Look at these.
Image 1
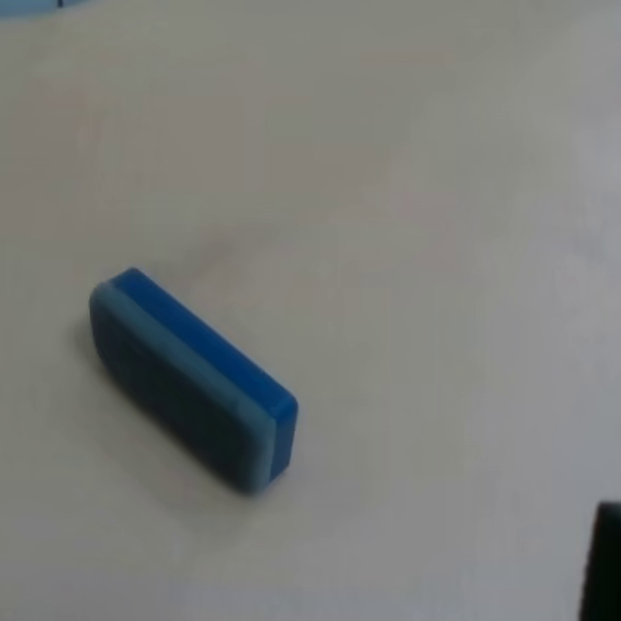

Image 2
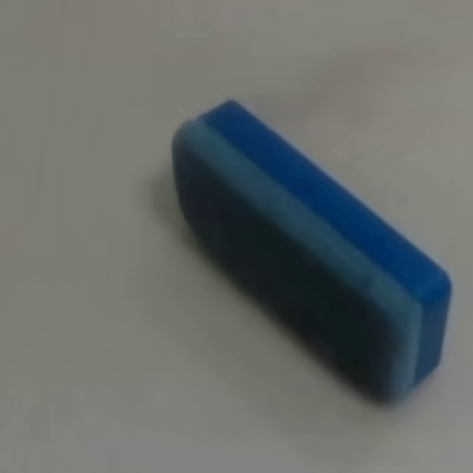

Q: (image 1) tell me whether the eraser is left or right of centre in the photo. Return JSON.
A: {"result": "left"}
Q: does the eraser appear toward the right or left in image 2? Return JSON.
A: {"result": "right"}
